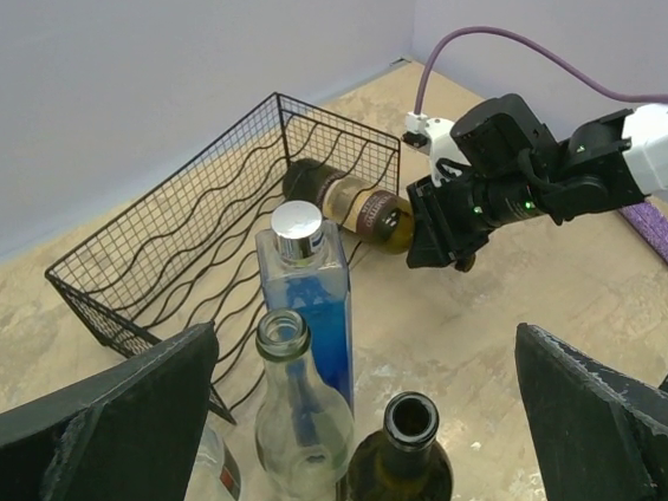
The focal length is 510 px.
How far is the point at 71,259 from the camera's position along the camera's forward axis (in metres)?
0.728

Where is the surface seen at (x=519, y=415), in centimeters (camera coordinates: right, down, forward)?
(20.9, 18.6, 55.1)

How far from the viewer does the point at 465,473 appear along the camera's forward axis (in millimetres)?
516

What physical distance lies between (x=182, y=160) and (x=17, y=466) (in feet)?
2.722

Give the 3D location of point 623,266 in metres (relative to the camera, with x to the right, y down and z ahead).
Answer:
(0.410, 0.023, 0.675)

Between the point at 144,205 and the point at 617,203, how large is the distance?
0.645 metres

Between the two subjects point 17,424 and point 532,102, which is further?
point 532,102

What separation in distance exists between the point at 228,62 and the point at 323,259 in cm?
57.0

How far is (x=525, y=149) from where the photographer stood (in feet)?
1.421

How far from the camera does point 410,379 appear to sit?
588 mm

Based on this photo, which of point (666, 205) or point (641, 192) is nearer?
point (641, 192)

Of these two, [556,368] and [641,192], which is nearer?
[556,368]

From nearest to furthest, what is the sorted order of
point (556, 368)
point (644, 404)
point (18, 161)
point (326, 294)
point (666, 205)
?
1. point (644, 404)
2. point (556, 368)
3. point (326, 294)
4. point (18, 161)
5. point (666, 205)

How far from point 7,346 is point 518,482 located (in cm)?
60.5

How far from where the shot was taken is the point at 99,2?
0.649 meters

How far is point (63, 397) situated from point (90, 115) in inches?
28.24

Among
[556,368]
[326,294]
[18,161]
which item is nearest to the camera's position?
[556,368]

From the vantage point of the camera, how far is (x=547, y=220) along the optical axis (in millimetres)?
739

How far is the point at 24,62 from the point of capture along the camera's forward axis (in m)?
0.637

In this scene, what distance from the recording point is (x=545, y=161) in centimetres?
43.2

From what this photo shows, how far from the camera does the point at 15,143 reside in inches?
26.94

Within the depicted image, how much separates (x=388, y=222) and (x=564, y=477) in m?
0.525

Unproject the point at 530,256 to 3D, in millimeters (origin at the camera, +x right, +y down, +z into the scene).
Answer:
(279, 9, 696)
